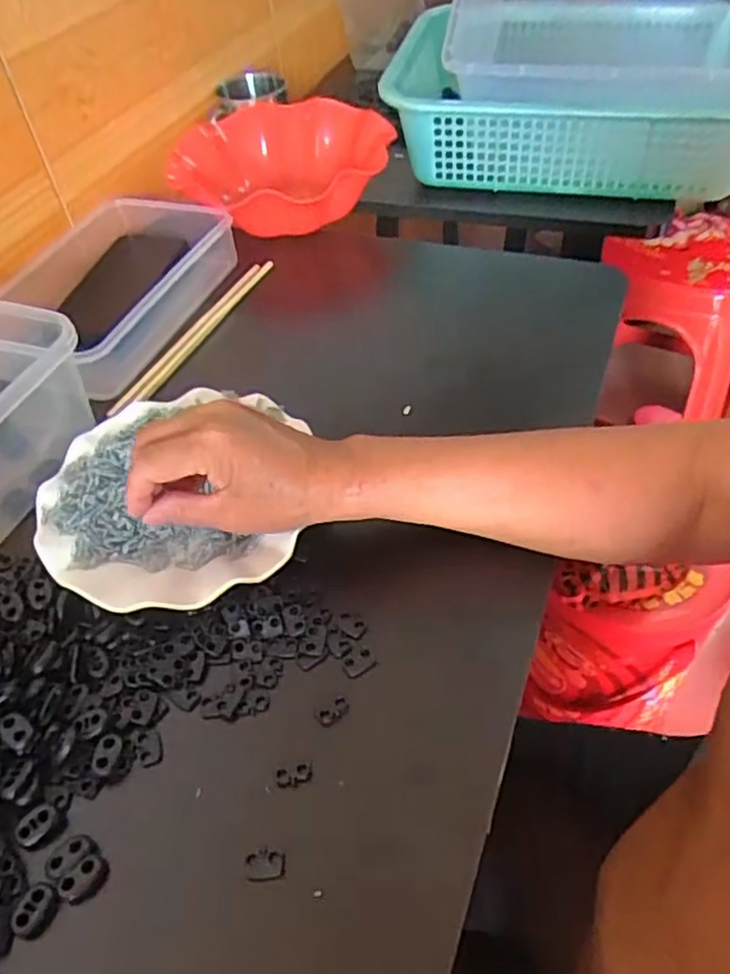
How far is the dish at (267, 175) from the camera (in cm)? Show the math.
Opposite edges: (166, 176), (389, 158)
True span: about 23.7 cm
Span in pixels = sqrt((389 - 166)^2 + (176 - 158)^2) = 224 px
Focal length: about 710 px
Depth = focal length * true span / span in pixels = 710 * 23.7 / 224 = 75.1 cm
